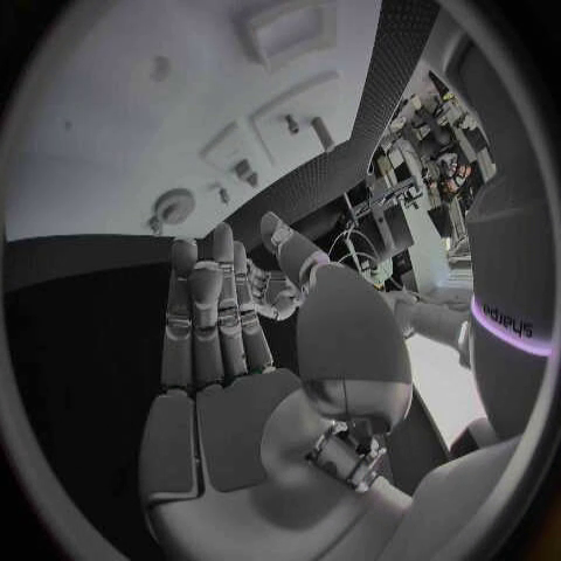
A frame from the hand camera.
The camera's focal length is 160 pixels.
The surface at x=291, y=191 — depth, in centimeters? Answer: 38.9
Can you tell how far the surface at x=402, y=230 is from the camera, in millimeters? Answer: 1030
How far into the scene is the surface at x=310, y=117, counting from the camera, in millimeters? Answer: 168
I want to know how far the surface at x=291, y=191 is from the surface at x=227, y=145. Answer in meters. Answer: 0.253
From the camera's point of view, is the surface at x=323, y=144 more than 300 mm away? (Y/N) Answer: N.
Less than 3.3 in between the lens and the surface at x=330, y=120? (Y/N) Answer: N.
